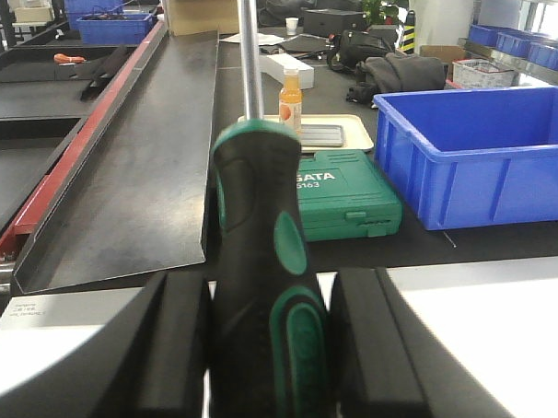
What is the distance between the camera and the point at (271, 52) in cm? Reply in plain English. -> 216cm.
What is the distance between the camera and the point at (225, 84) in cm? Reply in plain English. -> 175cm.
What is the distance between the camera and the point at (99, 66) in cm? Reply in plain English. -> 212cm.
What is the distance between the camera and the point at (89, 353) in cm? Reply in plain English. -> 8cm.
